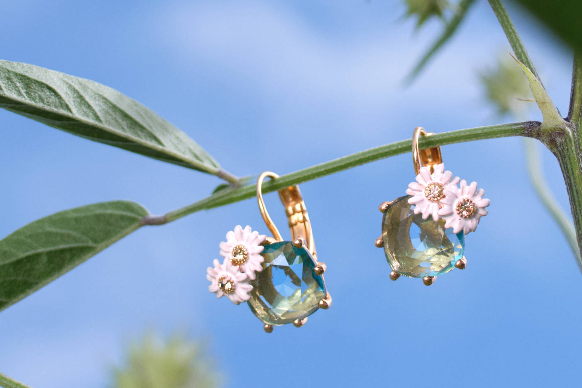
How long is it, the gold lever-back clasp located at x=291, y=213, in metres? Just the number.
0.02

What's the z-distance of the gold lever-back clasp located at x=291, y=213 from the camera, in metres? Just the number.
0.23

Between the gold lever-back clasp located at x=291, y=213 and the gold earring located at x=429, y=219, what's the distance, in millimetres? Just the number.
29

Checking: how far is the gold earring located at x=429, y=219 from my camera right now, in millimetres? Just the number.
207

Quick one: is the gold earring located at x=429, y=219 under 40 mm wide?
yes

